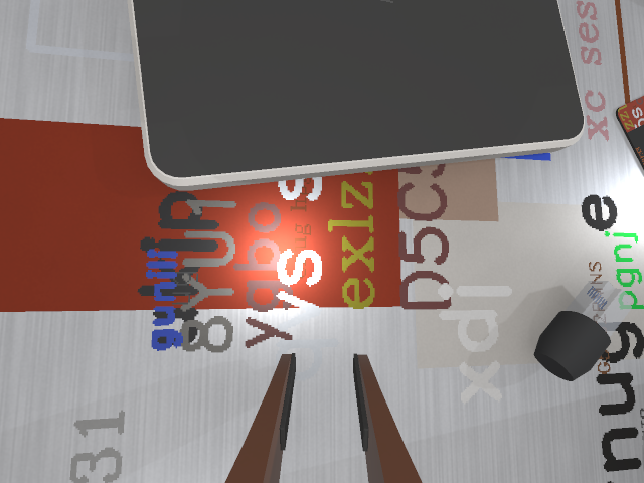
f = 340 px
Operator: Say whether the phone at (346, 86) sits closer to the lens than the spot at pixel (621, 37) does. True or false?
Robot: true
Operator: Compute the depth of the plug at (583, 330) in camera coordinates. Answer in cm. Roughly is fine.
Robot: about 10 cm
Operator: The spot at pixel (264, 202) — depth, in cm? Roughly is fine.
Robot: about 10 cm
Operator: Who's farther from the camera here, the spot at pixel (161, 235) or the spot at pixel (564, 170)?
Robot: the spot at pixel (564, 170)
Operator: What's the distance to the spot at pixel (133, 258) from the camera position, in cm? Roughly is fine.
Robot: about 10 cm
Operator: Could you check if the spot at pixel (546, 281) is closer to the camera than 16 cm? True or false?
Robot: true
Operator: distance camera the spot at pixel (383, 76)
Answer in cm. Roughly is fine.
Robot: about 11 cm
